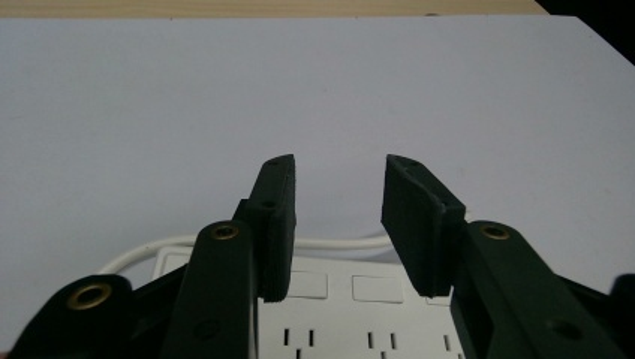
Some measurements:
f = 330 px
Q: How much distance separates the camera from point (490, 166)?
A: 29.2cm
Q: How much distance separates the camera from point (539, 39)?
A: 44.6cm
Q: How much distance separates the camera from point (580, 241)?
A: 26.6cm
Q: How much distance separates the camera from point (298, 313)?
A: 16.9cm
